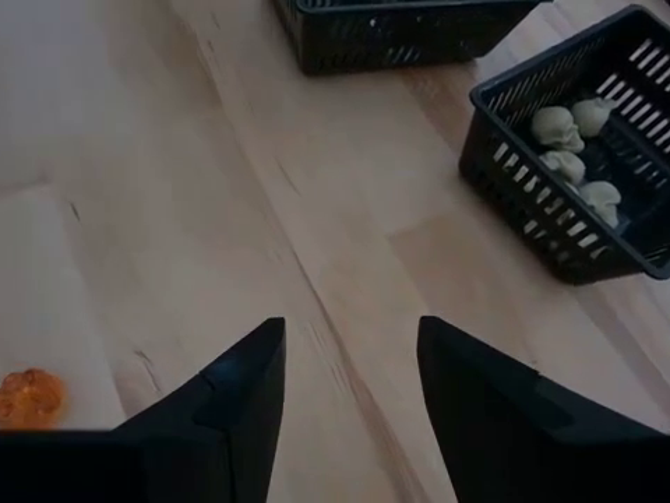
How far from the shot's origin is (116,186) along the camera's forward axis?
211 millimetres

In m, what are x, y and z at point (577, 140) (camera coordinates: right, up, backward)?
(0.142, 0.065, -0.273)

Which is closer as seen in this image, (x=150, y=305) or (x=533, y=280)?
(x=150, y=305)

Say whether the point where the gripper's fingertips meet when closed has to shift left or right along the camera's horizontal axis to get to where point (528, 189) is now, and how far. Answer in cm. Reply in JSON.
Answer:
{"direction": "right", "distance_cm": 8.5}

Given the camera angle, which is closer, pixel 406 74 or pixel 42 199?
pixel 42 199

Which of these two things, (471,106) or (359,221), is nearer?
(359,221)

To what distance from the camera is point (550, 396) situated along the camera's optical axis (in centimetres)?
6.8

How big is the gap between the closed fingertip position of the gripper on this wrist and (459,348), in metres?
0.03

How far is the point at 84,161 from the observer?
21.3 centimetres

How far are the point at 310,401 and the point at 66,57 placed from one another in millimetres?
222

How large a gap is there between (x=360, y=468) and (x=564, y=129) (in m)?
0.22

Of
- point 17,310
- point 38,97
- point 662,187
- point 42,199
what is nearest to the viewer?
point 17,310

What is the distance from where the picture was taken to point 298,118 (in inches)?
9.94

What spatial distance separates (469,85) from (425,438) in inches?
8.47

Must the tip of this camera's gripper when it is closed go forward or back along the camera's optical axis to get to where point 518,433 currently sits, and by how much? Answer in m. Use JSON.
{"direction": "back", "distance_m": 0.045}

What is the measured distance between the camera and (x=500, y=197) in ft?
0.78

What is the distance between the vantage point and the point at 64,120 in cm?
22.1

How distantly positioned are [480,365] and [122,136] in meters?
0.21

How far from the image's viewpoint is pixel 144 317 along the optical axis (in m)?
0.19

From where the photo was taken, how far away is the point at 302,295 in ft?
0.68

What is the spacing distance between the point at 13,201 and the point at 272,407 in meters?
0.18

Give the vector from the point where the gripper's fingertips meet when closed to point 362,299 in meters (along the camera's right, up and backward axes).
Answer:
(0.008, -0.003, -0.102)

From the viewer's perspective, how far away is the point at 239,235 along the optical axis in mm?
213

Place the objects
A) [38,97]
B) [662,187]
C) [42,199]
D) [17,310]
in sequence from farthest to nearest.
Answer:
[662,187], [38,97], [42,199], [17,310]

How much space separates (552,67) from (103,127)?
0.774ft

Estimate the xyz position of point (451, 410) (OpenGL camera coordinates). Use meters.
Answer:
(0.022, -0.030, -0.086)

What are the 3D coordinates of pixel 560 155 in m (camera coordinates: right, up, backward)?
(0.123, 0.052, -0.255)
